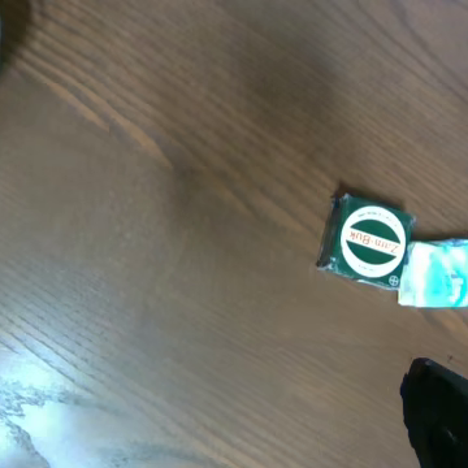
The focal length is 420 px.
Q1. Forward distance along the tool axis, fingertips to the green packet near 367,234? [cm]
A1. 22.6 cm

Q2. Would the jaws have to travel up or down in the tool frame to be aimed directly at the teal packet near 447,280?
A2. Down

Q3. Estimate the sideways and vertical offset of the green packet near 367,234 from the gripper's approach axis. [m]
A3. 0.134 m right and 0.073 m down

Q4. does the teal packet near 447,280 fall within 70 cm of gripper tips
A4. Yes

